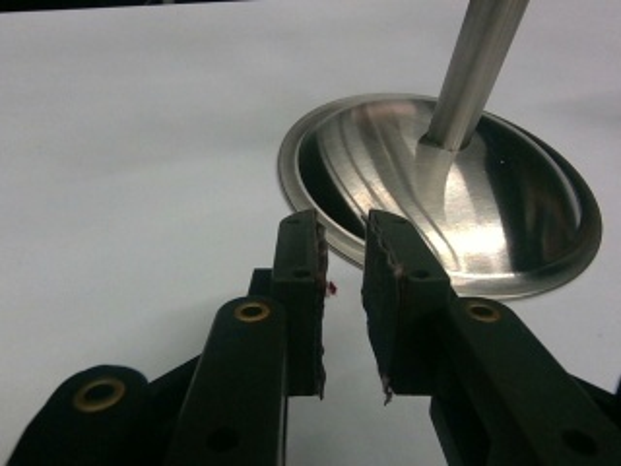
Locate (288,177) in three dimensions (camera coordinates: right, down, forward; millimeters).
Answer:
(-10, -24, 185)

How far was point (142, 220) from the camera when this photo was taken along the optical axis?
0.162 m

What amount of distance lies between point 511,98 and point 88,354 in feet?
0.875

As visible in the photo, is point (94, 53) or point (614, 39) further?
point (614, 39)

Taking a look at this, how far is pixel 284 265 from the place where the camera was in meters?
0.081

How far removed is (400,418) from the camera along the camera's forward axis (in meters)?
0.117

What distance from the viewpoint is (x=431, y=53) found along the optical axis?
30.3 centimetres

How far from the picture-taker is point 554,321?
0.145 metres

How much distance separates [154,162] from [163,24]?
0.544ft

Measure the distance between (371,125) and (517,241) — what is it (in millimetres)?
91

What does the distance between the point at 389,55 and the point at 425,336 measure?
26.2 centimetres

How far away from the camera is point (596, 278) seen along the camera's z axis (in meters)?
0.161

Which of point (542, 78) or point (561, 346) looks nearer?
point (561, 346)

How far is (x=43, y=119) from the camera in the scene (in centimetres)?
20.2

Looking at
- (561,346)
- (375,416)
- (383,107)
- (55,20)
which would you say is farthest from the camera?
(55,20)

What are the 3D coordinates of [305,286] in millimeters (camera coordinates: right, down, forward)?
(-1, 10, 76)

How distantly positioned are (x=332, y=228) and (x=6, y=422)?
0.116 m

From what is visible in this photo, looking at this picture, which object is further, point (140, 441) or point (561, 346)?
point (561, 346)

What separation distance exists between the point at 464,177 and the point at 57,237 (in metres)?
0.171

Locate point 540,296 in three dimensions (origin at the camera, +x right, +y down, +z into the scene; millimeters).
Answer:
(83, 23, 152)

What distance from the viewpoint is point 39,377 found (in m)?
0.115

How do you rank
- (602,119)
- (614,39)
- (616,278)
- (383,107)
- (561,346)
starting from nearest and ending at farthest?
(561,346), (616,278), (383,107), (602,119), (614,39)

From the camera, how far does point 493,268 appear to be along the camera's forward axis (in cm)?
15.6
